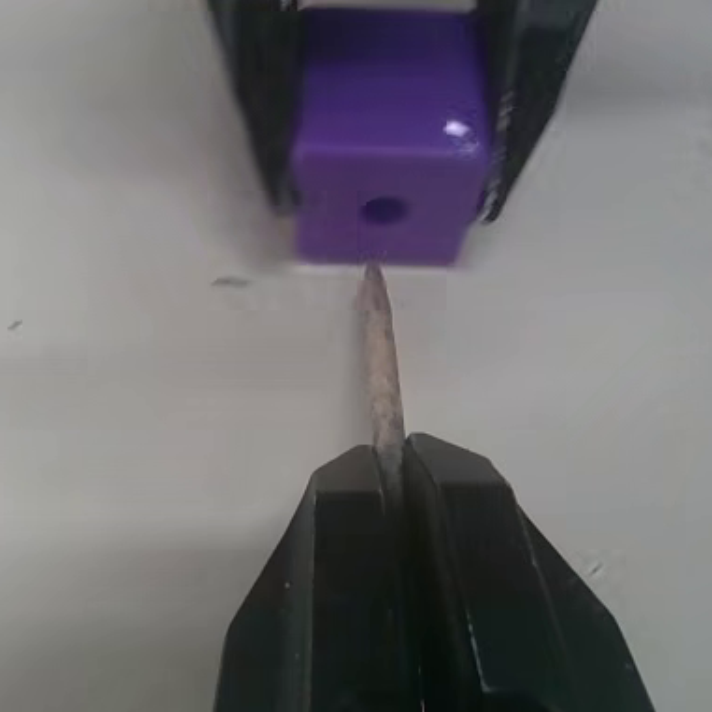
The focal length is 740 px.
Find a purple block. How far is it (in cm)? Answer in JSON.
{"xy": [391, 142], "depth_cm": 9.9}
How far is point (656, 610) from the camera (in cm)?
10.5
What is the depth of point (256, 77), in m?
0.097
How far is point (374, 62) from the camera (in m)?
0.105
